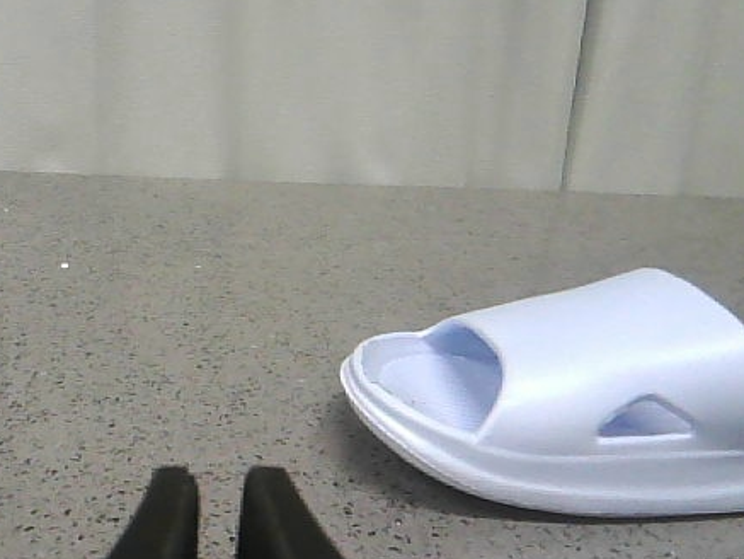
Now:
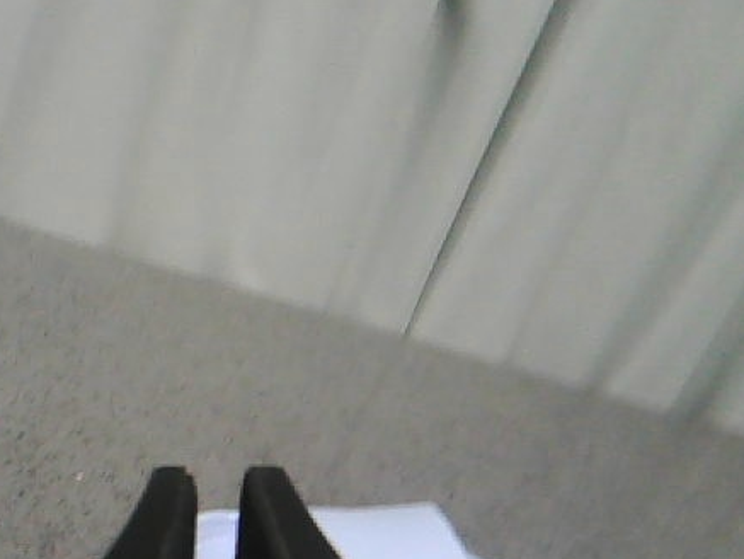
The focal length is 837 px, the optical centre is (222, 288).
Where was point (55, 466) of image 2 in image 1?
[226, 341]
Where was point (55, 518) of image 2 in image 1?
[239, 380]
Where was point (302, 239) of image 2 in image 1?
[423, 116]
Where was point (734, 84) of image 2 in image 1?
out of view
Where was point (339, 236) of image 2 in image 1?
[462, 101]
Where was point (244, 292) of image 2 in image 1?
[376, 187]
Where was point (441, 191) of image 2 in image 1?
[561, 21]
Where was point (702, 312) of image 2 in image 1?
out of view
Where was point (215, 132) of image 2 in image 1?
[305, 28]
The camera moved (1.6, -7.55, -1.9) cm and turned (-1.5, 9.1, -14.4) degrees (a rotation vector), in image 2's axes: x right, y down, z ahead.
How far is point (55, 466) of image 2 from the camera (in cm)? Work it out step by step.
Same point in image 1: (226, 341)
Lens distortion: small
Without the rotation = (226, 341) rotated by (1.5, -9.1, 14.4) degrees = (83, 302)
Disparity in y = 302 - 466 = -164 px
Pixels from centre = 302 - 288 = 14 px
Depth = (focal length × move down - pixels from centre × move ahead) / disparity = (837 × (-7.55) - 14 × (-1.9)) / (-164) = (-6319.35 - (-26.6)) / (-164) = -6292.75 / (-164) = 38.4 cm
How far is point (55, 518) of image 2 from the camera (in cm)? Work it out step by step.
Same point in image 1: (239, 380)
Lens distortion: small
Without the rotation = (239, 380) rotated by (1.5, -9.1, 14.4) degrees = (86, 344)
Disparity in y = 344 - 518 = -174 px
Pixels from centre = 344 - 288 = 56 px
Depth = (focal length × move down - pixels from centre × move ahead) / disparity = (837 × (-7.55) - 56 × (-1.9)) / (-174) = (-6319.35 - (-106.4)) / (-174) = -6212.95 / (-174) = 35.7 cm
